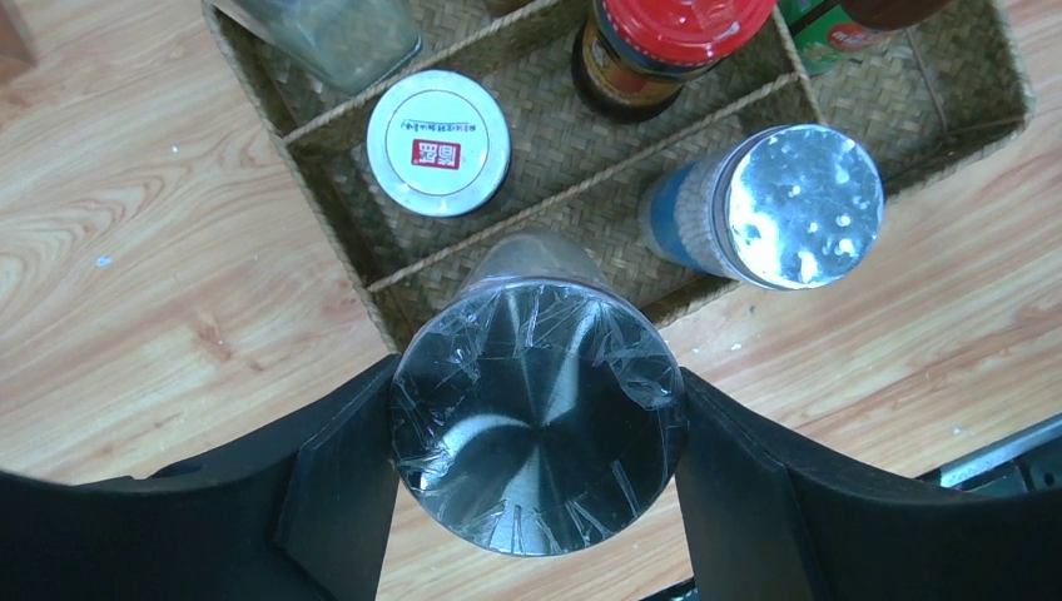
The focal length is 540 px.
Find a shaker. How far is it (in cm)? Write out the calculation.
Position in the image: (762, 215)
Edge pixels: (735, 145), (797, 288)
Size in the image = sqrt((797 - 735)^2 + (288 - 145)^2) = 156 px
True size: about 5.4 cm
Depth = focal length * true size / size in the image = 540 * 5.4 / 156 = 18.7 cm
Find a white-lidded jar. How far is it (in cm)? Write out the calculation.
Position in the image: (436, 140)
Edge pixels: (438, 70), (438, 215)
Size in the image = 215 - 70 = 145 px
True size: about 6.0 cm
Depth = focal length * true size / size in the image = 540 * 6.0 / 145 = 22.3 cm
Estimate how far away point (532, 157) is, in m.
0.33
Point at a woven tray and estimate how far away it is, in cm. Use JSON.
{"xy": [931, 99], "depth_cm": 32.5}
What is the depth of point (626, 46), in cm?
20.1
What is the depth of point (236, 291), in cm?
33.4
